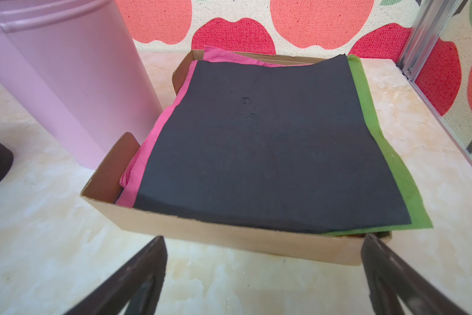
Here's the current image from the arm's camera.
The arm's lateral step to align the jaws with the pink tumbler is 14.4 centimetres to the left.
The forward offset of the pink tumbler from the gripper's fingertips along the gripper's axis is 8.4 centimetres.
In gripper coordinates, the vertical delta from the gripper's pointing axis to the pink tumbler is 7.7 centimetres up.
